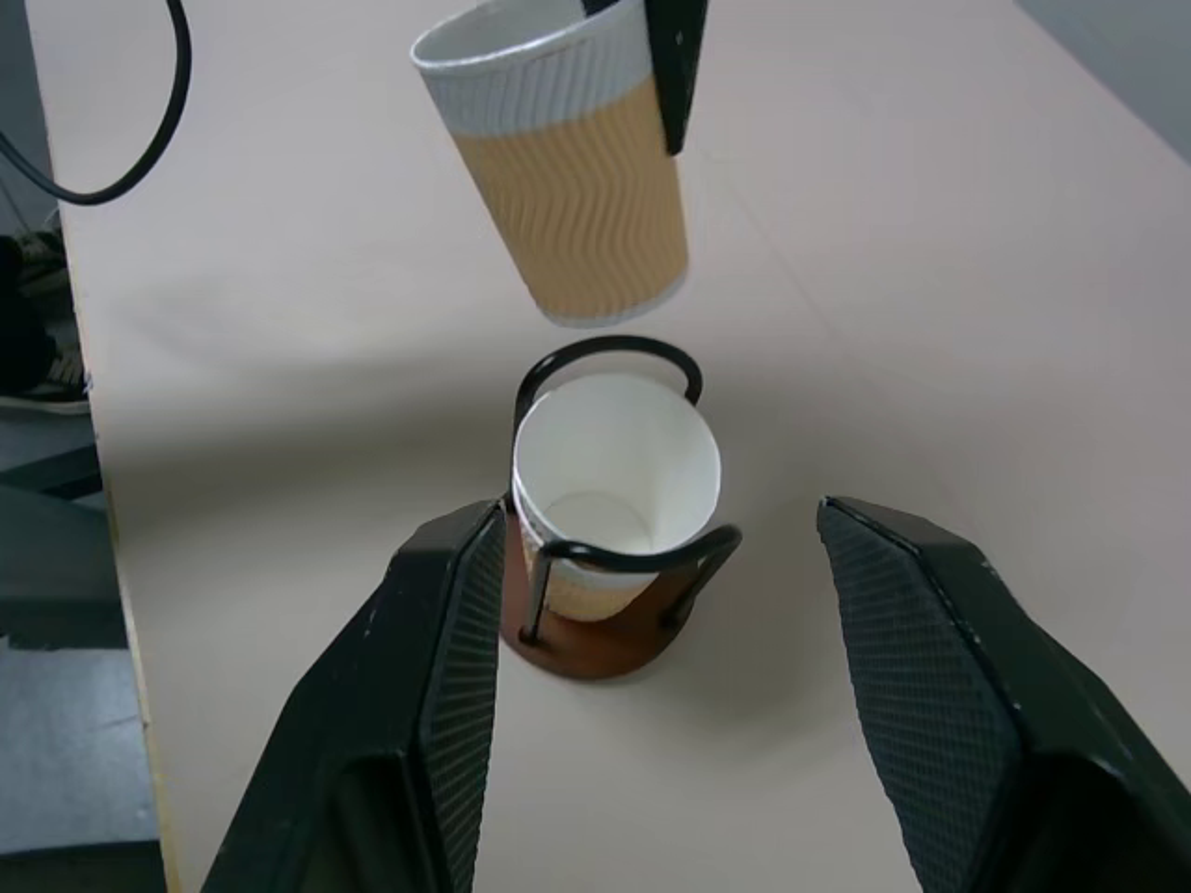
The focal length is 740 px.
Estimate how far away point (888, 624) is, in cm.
8.3
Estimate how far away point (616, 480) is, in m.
0.291
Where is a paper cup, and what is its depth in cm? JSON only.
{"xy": [544, 93], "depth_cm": 17.8}
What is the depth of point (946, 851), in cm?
6.9
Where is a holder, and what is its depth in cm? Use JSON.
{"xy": [615, 646], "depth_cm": 31.5}
